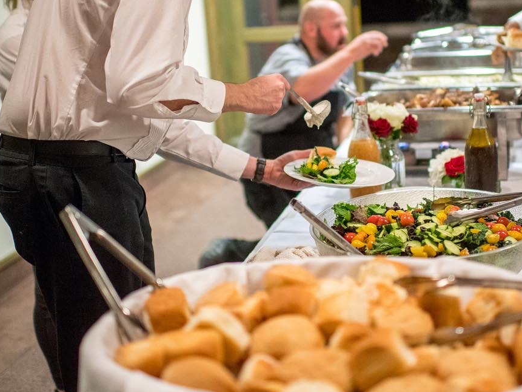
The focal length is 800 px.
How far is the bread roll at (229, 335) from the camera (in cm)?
74.9
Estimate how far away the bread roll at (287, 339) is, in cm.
74.0
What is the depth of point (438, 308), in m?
0.80
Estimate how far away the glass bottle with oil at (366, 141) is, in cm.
193.9
